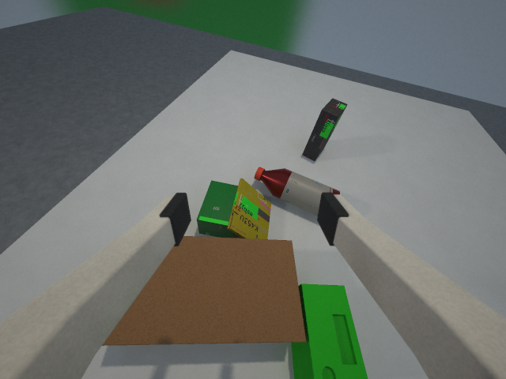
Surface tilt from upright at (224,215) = 90°
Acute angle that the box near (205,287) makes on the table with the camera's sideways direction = 1°
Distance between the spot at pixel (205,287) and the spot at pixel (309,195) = 10.1 inches
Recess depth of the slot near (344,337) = 0.2 inches
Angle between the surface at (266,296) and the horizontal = 0°
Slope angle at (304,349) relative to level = 90°
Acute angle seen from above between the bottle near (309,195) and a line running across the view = 25°
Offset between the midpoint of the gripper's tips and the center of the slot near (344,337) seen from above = 5.8 inches
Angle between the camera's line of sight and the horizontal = 51°
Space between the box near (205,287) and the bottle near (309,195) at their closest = 4.4 inches
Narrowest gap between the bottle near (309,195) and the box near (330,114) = 4.8 inches
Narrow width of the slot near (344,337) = 0.7 inches
